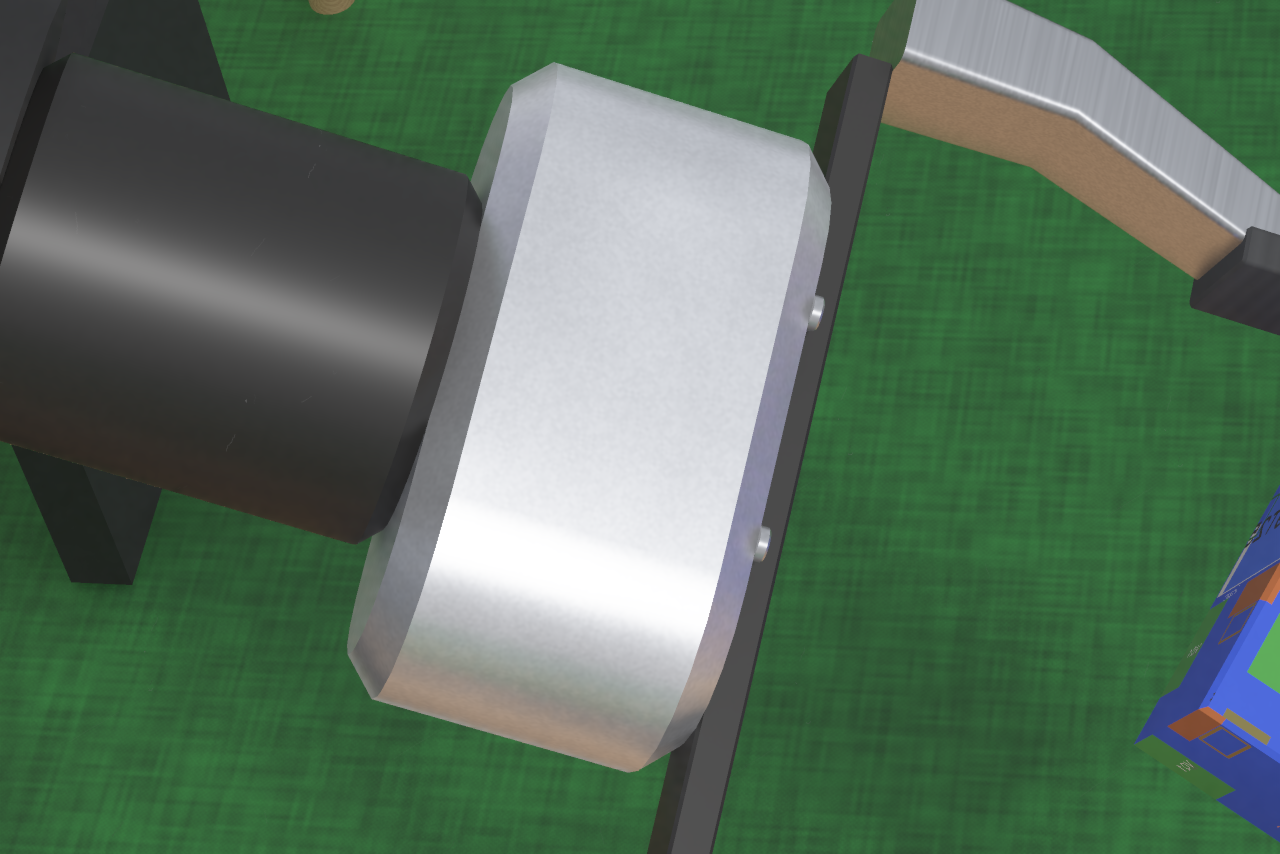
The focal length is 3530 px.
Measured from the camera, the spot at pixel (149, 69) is 179.8 centimetres away.
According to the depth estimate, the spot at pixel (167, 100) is 46.8 centimetres from the camera.
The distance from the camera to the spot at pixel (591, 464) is 46.3 centimetres.
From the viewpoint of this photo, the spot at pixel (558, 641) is 46.0 centimetres away.
